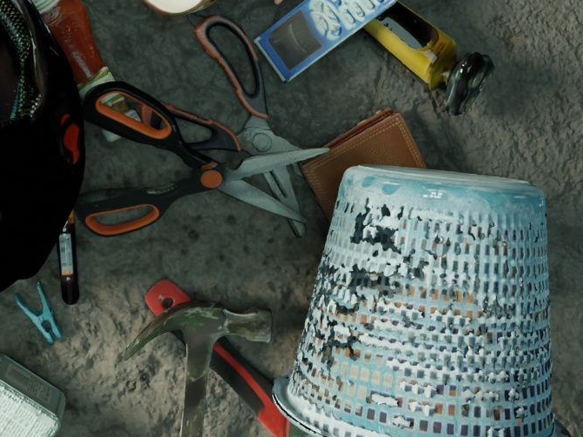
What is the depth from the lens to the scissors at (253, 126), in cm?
71.5
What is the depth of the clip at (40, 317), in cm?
71.5
